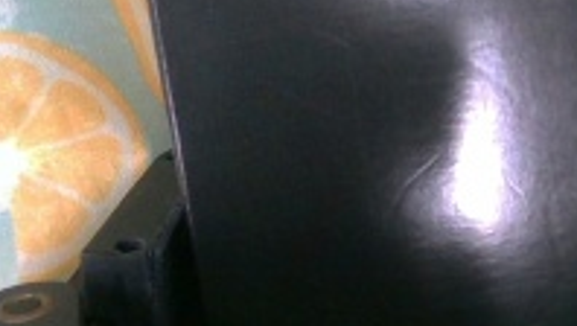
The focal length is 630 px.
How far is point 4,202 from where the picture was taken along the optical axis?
0.254ft

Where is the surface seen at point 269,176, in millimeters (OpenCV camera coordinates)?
(-2, 1, 66)

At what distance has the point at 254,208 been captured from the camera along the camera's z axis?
2.61 inches

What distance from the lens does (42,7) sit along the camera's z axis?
78 millimetres

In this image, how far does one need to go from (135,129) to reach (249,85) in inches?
0.77

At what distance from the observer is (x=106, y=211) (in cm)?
7.6

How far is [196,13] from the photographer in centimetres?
6.4

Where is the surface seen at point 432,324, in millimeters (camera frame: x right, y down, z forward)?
(16, 17, 67)

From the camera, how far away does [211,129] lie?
0.066 m

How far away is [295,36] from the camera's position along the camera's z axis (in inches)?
2.52

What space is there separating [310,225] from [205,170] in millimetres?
12

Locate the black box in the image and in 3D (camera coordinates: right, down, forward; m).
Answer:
(389,144), at (0.011, -0.002, 0.065)

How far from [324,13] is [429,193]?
0.022m

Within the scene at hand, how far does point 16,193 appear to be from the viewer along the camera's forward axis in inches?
3.06
